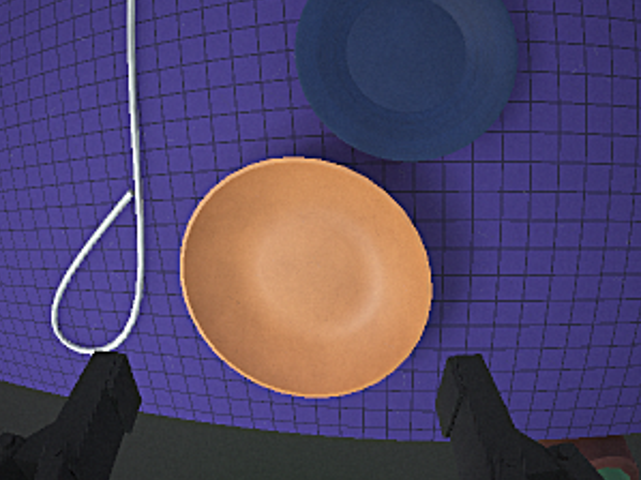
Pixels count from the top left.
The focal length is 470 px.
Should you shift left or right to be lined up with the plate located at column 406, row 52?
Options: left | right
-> right
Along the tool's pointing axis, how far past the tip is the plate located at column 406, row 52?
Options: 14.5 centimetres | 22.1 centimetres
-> 22.1 centimetres
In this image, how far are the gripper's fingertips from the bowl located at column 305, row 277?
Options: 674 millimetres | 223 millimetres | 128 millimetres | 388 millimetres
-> 223 millimetres
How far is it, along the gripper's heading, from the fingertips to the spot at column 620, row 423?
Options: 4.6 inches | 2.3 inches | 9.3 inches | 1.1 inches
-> 4.6 inches
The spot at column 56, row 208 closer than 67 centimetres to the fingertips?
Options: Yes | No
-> Yes
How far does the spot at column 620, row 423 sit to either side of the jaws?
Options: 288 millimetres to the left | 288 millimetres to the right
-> 288 millimetres to the right
